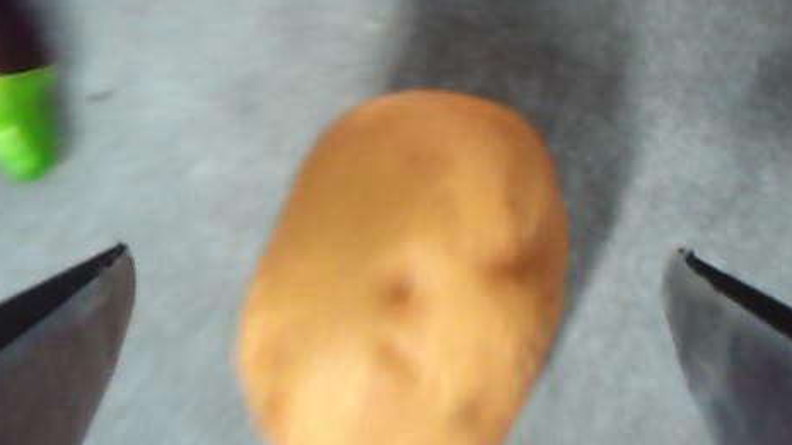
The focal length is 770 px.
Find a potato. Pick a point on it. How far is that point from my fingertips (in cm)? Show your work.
Where the fingertips would meet: at (412, 264), depth ≈ 13.4 cm
Potato: at (405, 299), depth ≈ 13.6 cm
Forward = object depth − fingertip depth = 13.6 − 13.4 = 0.2 cm
Right of the fingertips ≈ -0.1 cm
Down from the fingertips ≈ 0.7 cm
Total distance = √(forward² + right² + down²) = √(0.2² + (-0.1)² + 0.7²) = 0.7 cm
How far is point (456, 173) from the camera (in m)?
0.136
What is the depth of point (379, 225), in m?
0.138
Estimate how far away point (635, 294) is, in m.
0.181
